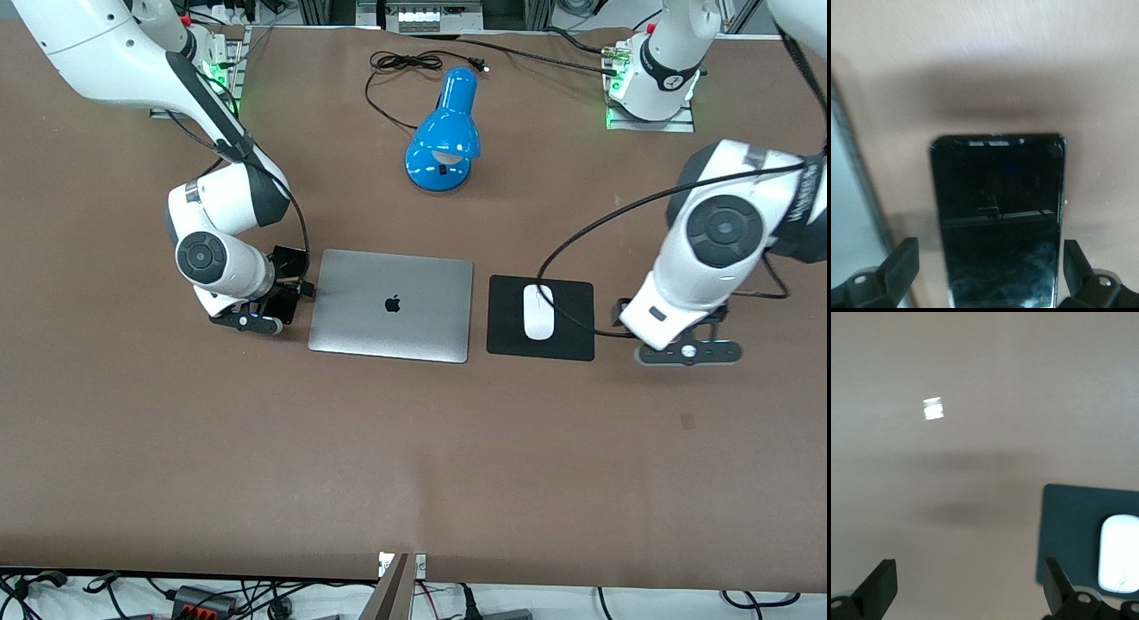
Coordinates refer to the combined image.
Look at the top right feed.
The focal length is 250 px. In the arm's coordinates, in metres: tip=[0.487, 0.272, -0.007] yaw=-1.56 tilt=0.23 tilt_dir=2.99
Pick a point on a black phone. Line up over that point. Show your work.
Black phone: at (999, 217)
Going straight down, the gripper lands at: (994, 245)
Offset right in the picture ≈ 0.006 m
Offset up in the picture ≈ 0.033 m
Picture right, in the arm's axes = (cos(yaw), sin(yaw)) = (cos(-1.56), sin(-1.56)) = (0.011, -1.000)
Picture up, in the arm's axes = (-sin(yaw), cos(yaw)) = (1.000, 0.011)
Move = offset right · picture right + offset up · picture up = 0.006 · (0.011, -1.000) + 0.033 · (1.000, 0.011) = (0.033, -0.006) m
New position = tip + move = (0.487, 0.272) + (0.033, -0.006) = (0.520, 0.266) m
Distance to move = √(0.033² + (-0.006)²) = 0.034 m
Lined up to begin with (within 0.02 m)? 0.034 ≥ 0.02, so no
